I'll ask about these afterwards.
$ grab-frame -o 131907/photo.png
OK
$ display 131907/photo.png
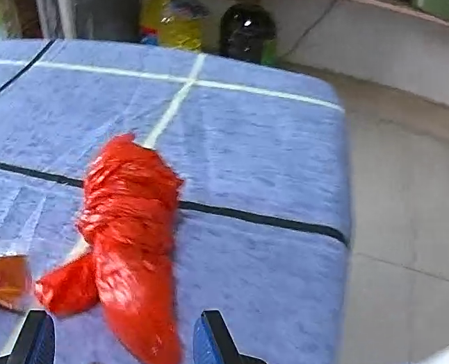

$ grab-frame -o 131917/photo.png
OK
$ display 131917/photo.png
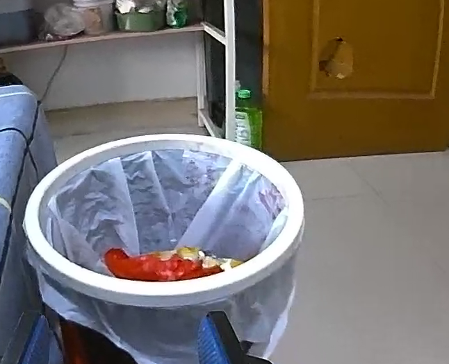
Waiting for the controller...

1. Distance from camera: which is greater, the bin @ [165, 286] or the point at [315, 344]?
the point at [315, 344]
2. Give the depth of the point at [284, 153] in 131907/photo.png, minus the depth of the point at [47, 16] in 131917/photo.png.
-84.1 centimetres
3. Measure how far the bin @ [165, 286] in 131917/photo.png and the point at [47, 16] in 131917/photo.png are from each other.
113.9 centimetres
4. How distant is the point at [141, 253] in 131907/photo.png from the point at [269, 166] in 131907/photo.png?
13.1 centimetres
